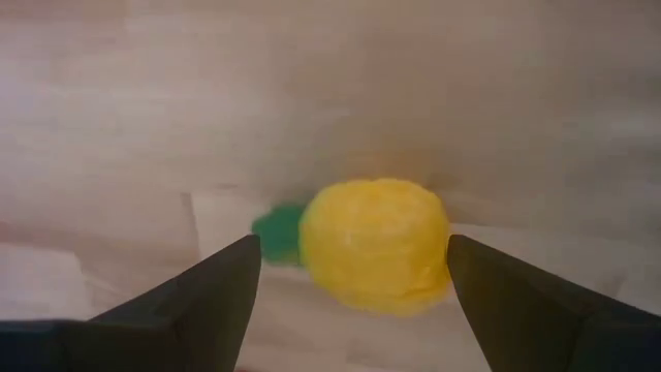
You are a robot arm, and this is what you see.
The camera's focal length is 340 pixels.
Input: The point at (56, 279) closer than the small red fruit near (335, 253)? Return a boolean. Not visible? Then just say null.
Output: null
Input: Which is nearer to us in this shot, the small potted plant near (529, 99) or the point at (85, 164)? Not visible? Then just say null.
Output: null
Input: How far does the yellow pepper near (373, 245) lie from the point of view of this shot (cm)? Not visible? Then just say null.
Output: It's about 12.0 cm away.
